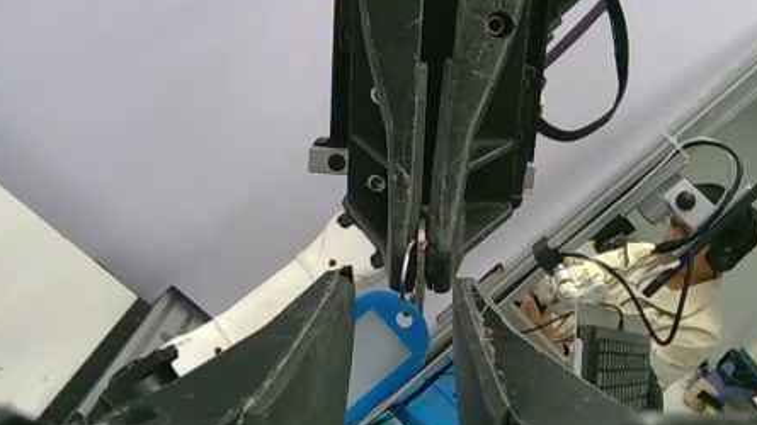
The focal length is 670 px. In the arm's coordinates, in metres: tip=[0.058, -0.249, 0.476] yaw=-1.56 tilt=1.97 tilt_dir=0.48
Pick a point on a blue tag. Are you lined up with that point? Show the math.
Blue tag: at (393, 328)
Going straight down, the gripper lands at: (382, 301)
Offset right in the picture ≈ 0.006 m
Offset up in the picture ≈ 0.000 m
Picture right, in the arm's axes = (cos(yaw), sin(yaw)) = (cos(-1.56), sin(-1.56)) = (0.011, -1.000)
Picture up, in the arm's axes = (-sin(yaw), cos(yaw)) = (1.000, 0.011)
Move = offset right · picture right + offset up · picture up = 0.006 · (0.011, -1.000) + 0.000 · (1.000, 0.011) = (0.000, -0.006) m
Goal = tip + move = (0.058, -0.249) + (0.000, -0.006) = (0.058, -0.255) m
Length of the move = √(0.000² + (-0.006)²) = 0.006 m
Lined up (within 0.02 m)? 0.006 < 0.02, so yes
